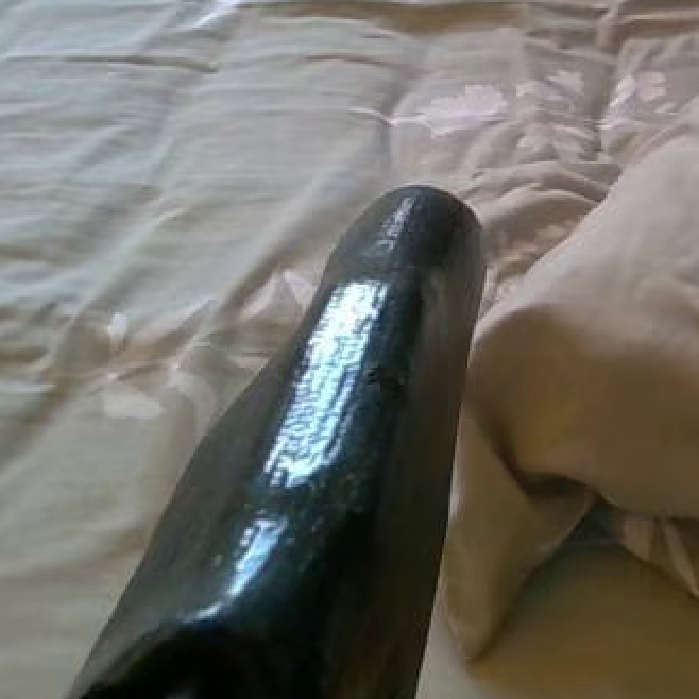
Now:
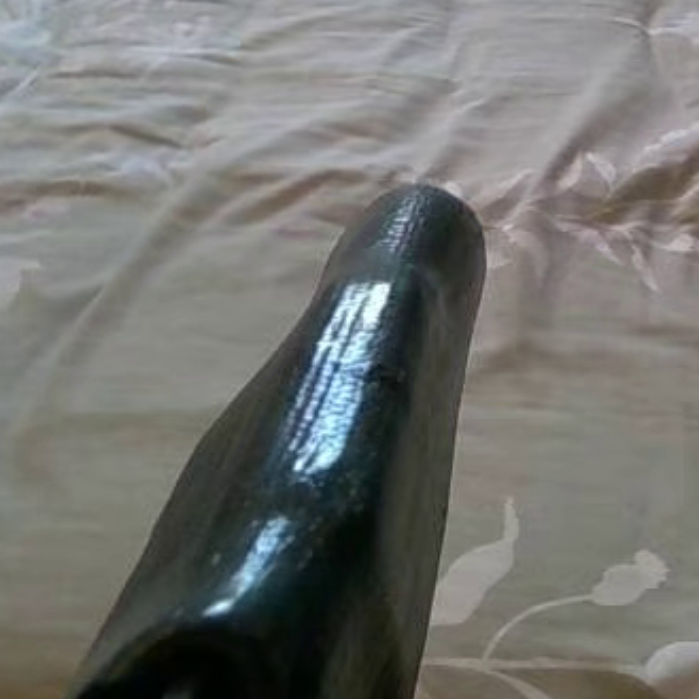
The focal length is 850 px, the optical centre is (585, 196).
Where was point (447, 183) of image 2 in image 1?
[115, 316]
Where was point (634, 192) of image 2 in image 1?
hidden
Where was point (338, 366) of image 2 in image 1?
on the gripper
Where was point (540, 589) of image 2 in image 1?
out of view
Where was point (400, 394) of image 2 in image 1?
on the gripper
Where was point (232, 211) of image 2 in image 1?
out of view
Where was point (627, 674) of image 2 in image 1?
out of view
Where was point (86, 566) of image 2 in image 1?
out of view
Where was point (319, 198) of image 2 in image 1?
out of view
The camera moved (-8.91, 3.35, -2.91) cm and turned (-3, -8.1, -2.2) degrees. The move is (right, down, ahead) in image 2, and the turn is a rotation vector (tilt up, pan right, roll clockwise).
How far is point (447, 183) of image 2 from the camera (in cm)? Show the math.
Same point in image 1: (115, 316)
Lens distortion: small
Corrected for the turn = (115, 316) rotated by (3, 8.1, 2.2) degrees = (260, 250)
Disparity in x = 260 - 447 = -187 px
Pixels from centre = 260 - 585 = -325 px
Depth = (focal length * move right - pixels from centre * move ahead) / disparity = (850 * (-8.91) - (-325) * (-2.91)) / (-187) = (-7573.5 - 945.75) / (-187) = -8519.25 / (-187) = 45.6 cm
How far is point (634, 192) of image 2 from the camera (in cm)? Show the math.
Same point in image 1: hidden, so can't triangulate
Estimated depth ~ 44.7 cm
